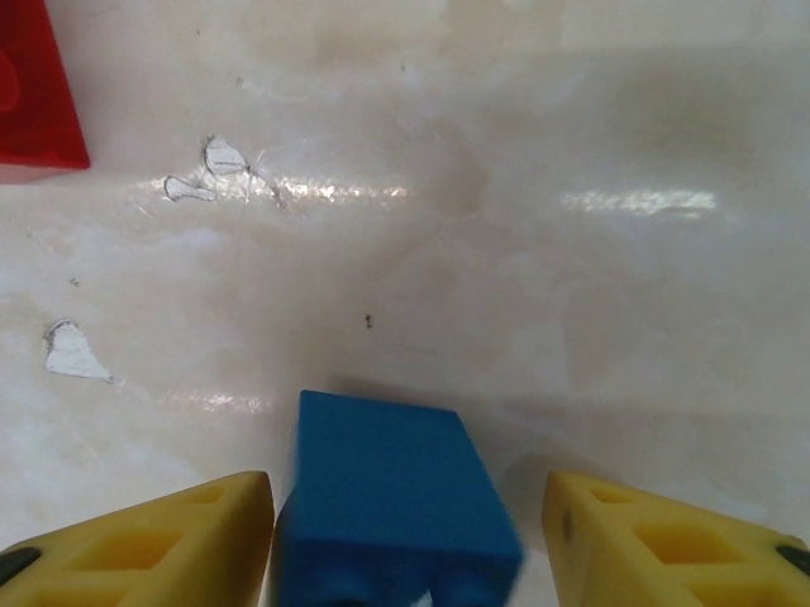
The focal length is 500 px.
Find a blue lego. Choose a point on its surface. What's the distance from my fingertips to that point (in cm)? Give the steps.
Where the fingertips would meet: at (408, 496), depth ≈ 9.3 cm
Blue lego: at (395, 515), depth ≈ 7.0 cm
Ahead = object depth - fingertip depth = 7.0 - 9.3 = -2.3 cm
Right of the fingertips ≈ -0.2 cm
Down from the fingertips ≈ -0.6 cm
Straight-line distance = √(ahead² + right² + down²) = √((-2.3)² + (-0.2)² + (-0.6)²) = 2.4 cm
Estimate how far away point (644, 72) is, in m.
0.083
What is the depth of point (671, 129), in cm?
8.4
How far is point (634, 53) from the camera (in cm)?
8.2
